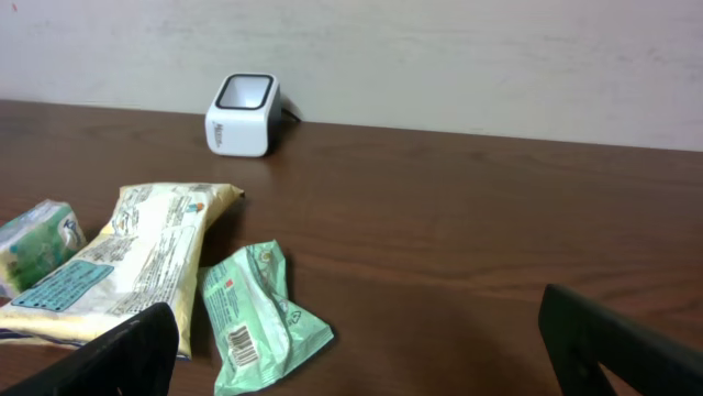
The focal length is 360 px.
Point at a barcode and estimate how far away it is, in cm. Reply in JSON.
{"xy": [243, 348], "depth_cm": 22.4}
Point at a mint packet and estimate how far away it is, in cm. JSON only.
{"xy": [269, 334], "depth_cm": 22.9}
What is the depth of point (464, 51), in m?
0.50
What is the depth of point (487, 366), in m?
0.24
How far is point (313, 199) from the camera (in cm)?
41.3
